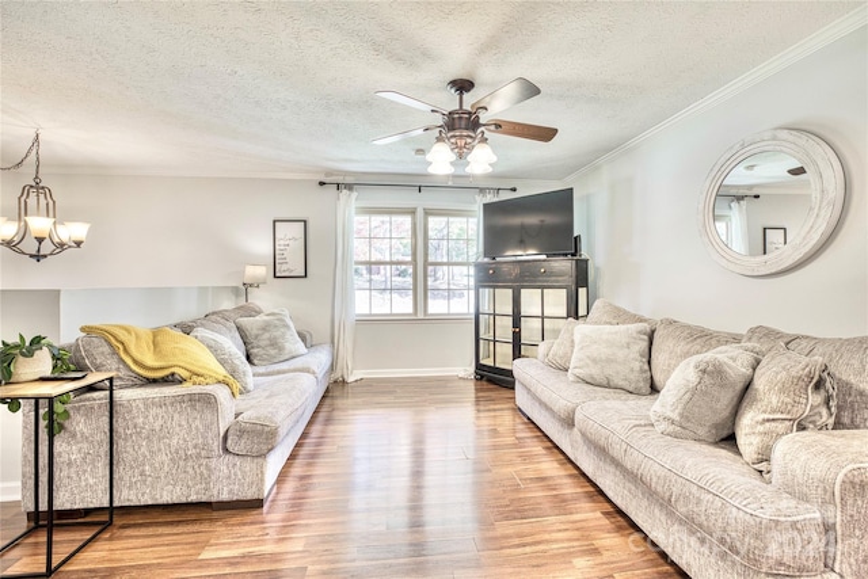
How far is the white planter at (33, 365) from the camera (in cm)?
164.4
